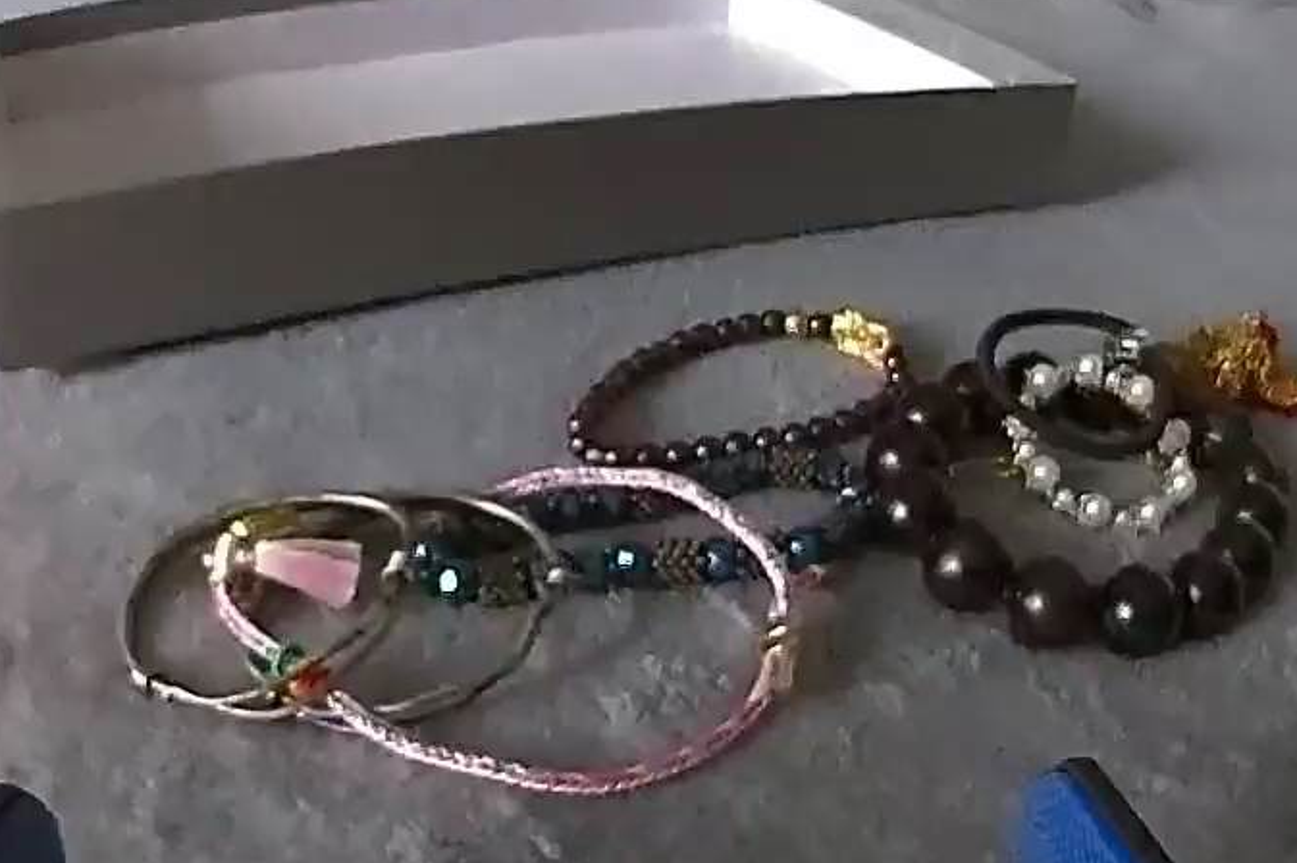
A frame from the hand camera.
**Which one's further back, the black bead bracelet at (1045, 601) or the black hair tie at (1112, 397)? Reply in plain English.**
Between the black bead bracelet at (1045, 601) and the black hair tie at (1112, 397), the greater distance from the camera belongs to the black hair tie.

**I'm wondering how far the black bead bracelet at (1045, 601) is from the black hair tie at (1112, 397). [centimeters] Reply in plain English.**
The vector from the black hair tie at (1112, 397) to the black bead bracelet at (1045, 601) has a length of 6.9 cm.

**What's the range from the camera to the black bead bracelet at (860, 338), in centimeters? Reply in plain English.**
The distance from the camera to the black bead bracelet at (860, 338) is 24.1 cm.

